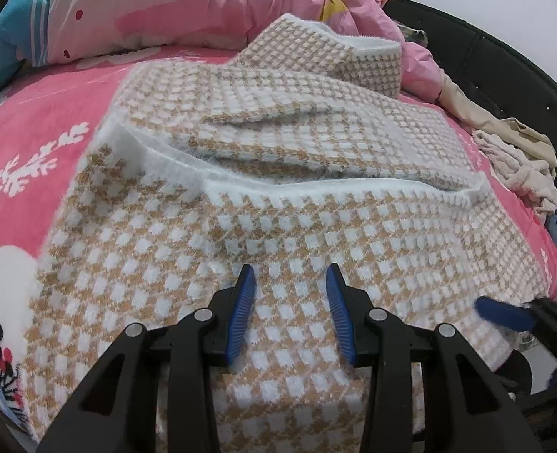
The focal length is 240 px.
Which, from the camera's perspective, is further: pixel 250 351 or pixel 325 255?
pixel 325 255

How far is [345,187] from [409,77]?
47.6 cm

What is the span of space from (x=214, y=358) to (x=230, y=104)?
0.16m

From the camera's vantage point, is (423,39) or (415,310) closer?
(415,310)

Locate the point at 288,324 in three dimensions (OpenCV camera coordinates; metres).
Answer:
(0.004, 0.043, 0.099)

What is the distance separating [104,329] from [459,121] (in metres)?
0.77

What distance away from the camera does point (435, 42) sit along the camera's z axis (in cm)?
67.9

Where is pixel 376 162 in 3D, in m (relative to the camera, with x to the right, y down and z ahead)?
(0.068, -0.044, 0.151)

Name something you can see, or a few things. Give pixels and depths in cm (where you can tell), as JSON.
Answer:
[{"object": "rumpled pink quilt", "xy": [192, 10]}, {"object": "white ribbed band", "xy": [326, 187]}, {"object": "checked sweater", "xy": [288, 214], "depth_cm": 12.5}, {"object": "pink bed sheet", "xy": [38, 114]}, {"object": "sleeve", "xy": [319, 95]}]

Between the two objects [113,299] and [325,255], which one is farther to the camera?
[325,255]

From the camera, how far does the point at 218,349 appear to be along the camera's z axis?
0.218 ft

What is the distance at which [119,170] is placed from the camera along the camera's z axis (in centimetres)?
10.4

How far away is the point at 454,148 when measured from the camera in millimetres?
239

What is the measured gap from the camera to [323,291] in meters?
0.11

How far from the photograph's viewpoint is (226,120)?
0.15 m

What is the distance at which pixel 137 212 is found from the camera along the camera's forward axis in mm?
109

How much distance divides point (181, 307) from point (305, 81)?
0.727ft

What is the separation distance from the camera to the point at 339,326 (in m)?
0.09
